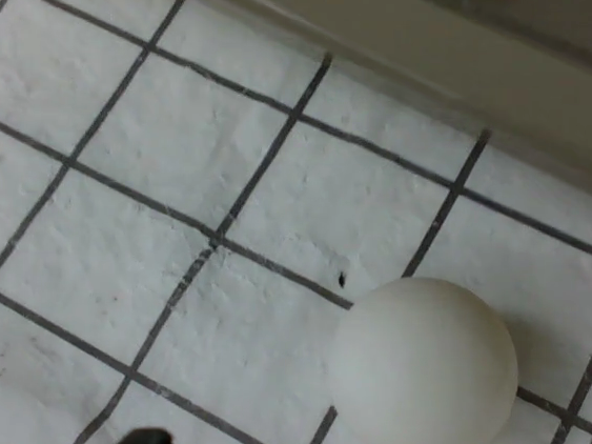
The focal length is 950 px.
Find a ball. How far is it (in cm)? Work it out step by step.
Location: (423, 366)
Opposite edges: (327, 372), (517, 372)
Span in pixels = 517 − 327 = 190 px
True span ≈ 3.9 cm
Distance = focal length × true span ÷ span in pixels = 950 × 3.9 ÷ 190 = 19.5 cm
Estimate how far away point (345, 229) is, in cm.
23.7
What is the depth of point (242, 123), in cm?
25.3
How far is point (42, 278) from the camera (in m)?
0.244
